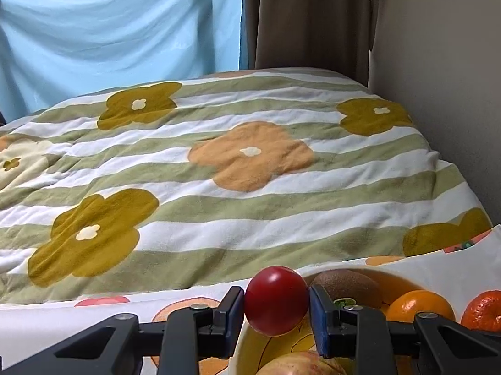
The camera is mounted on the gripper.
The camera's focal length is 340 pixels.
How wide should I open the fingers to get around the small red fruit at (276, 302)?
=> Looks like 1.2 inches.
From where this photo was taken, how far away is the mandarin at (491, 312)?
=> 5.9 inches or so.
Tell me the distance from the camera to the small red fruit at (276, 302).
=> About 5.6 inches.
